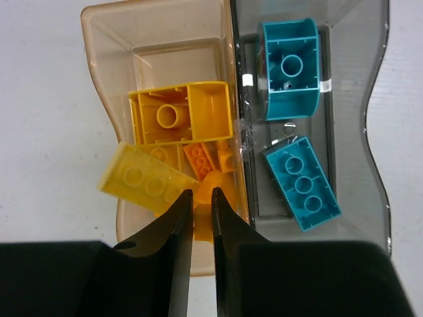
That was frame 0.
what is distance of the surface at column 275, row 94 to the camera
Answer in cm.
15.9
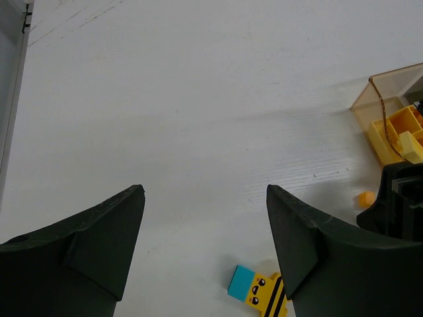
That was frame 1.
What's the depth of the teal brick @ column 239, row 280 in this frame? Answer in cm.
26.7
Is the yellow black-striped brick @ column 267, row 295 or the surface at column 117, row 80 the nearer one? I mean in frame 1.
yellow black-striped brick @ column 267, row 295
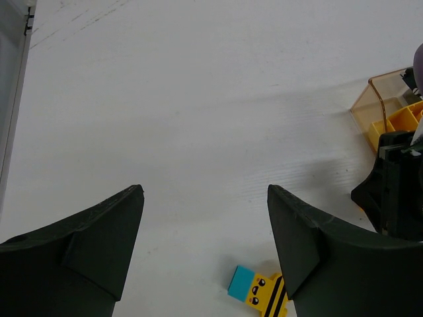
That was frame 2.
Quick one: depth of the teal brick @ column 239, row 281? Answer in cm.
26.8
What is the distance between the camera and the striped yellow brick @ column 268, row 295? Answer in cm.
26.2
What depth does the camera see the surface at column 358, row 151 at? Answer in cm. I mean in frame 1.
33.8
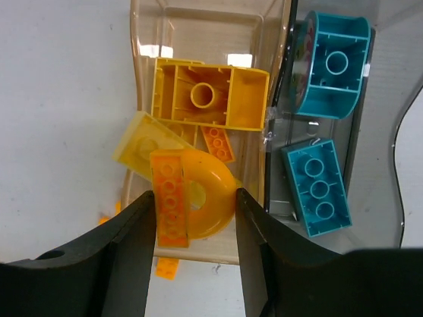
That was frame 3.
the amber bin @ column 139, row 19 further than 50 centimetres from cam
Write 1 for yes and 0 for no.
0
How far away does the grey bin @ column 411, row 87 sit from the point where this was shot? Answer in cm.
21.8
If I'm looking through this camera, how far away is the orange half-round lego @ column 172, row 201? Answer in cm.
13.5
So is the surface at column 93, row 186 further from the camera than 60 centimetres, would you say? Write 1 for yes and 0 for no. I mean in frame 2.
0
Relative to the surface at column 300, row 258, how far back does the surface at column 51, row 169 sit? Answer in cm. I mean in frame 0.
18.7
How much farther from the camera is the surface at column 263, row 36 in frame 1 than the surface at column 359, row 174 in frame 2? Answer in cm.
8.2
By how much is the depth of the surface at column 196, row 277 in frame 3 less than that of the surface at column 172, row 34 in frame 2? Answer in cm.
18.7
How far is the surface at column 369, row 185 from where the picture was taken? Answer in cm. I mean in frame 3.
23.1
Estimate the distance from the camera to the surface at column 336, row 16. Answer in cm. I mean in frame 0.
19.1
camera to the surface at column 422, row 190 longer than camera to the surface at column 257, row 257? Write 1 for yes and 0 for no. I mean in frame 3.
1
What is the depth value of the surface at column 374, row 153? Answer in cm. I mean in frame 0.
20.5
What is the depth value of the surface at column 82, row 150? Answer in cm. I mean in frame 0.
21.6
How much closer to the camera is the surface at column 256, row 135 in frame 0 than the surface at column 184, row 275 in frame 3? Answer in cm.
3.8
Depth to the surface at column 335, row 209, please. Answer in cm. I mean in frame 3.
21.1
